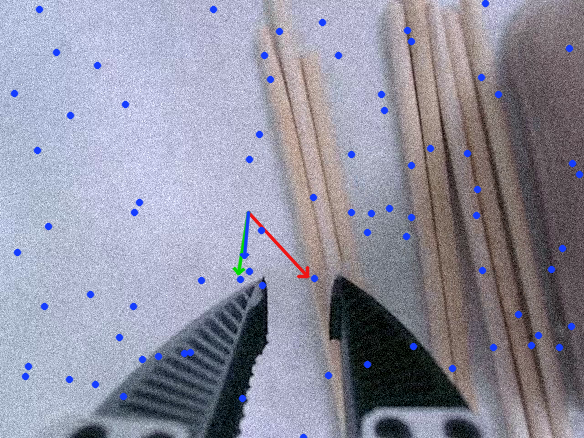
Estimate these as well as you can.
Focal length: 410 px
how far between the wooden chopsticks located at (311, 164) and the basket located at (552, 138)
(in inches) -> about 2.8 inches
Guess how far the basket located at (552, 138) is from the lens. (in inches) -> about 4.6 inches
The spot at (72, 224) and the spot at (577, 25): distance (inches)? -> about 6.4 inches
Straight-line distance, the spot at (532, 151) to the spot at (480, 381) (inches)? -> about 3.0 inches
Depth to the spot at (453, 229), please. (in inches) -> about 5.3 inches
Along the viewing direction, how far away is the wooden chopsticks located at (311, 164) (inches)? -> about 5.4 inches
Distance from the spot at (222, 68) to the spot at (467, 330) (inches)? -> about 4.7 inches
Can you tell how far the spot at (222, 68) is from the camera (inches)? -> about 5.5 inches
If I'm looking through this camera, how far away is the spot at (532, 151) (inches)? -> about 5.0 inches
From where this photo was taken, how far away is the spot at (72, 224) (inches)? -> about 5.9 inches
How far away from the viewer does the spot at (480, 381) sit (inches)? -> about 5.3 inches
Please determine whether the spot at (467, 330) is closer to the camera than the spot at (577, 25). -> no
